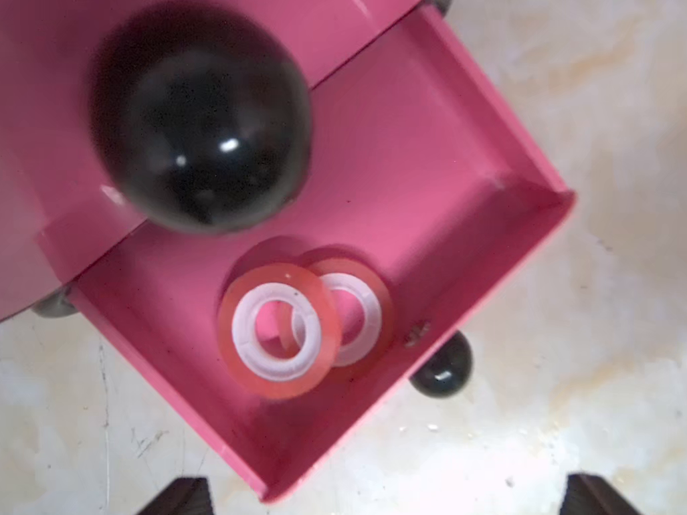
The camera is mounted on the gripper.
1. Distance of pixel <199, 388> from the lens?
7.5 in.
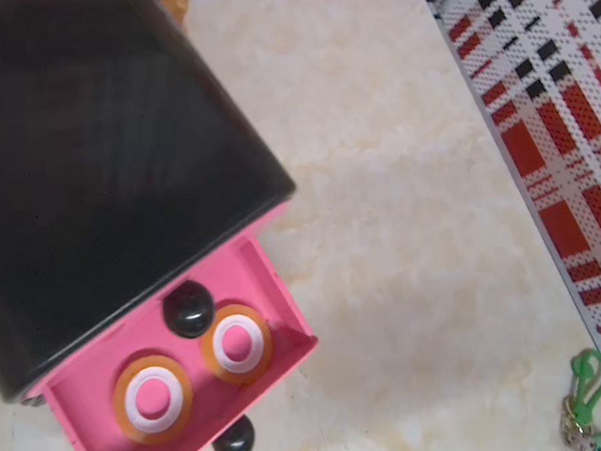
2. Distance of pixel <553, 30> from the lens?
25.2 in.
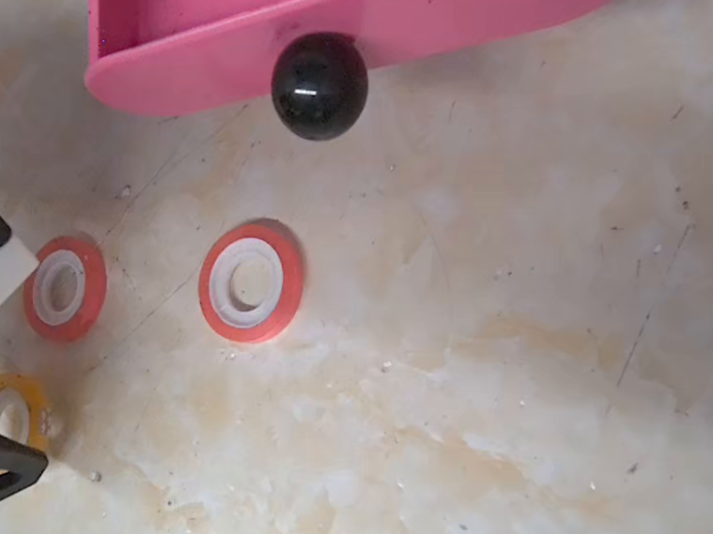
3. Distance of pixel <193, 227> from the lens?
12.5 in.
